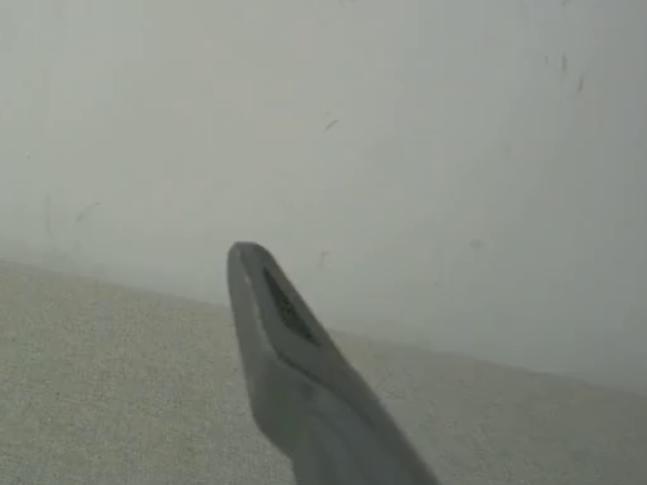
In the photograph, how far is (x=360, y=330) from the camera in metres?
0.642

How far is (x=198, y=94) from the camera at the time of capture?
0.517m

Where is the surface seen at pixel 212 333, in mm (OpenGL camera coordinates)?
(-73, -62, -425)

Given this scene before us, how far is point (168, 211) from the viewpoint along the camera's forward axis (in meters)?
0.564

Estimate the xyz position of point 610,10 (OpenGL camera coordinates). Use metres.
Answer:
(0.211, 0.176, -0.529)

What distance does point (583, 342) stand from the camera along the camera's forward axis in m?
0.672

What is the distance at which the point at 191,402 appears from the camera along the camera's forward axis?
34.3cm

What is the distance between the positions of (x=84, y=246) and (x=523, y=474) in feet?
1.284

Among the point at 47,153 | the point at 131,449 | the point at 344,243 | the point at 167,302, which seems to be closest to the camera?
the point at 131,449

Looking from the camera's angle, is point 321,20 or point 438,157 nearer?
point 321,20

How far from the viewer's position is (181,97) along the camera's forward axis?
0.516m

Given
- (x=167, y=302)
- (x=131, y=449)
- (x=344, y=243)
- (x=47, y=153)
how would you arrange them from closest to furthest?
(x=131, y=449) → (x=167, y=302) → (x=47, y=153) → (x=344, y=243)

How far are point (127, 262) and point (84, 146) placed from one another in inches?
4.90

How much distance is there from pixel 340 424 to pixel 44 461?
24.5 cm

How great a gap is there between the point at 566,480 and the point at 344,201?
26.9 centimetres

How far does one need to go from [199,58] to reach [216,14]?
0.038 meters

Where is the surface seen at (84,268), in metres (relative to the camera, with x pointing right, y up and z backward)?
(-0.227, -0.030, -0.582)

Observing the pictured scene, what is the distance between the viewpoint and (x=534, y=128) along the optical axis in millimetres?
567

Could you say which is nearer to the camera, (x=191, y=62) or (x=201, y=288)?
(x=191, y=62)

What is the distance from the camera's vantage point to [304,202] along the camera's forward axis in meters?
0.575

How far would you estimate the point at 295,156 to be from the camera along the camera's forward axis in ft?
1.814

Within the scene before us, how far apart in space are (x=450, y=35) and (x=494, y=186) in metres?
0.137

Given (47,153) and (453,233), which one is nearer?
(47,153)
